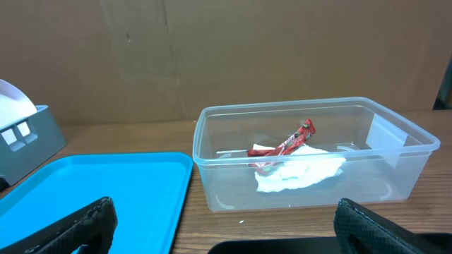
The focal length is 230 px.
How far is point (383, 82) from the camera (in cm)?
57.8
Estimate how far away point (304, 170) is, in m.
0.291
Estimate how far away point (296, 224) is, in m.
0.307
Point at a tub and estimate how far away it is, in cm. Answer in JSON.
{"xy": [212, 142], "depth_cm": 46.5}
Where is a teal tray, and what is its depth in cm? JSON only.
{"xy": [92, 190], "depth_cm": 39.7}
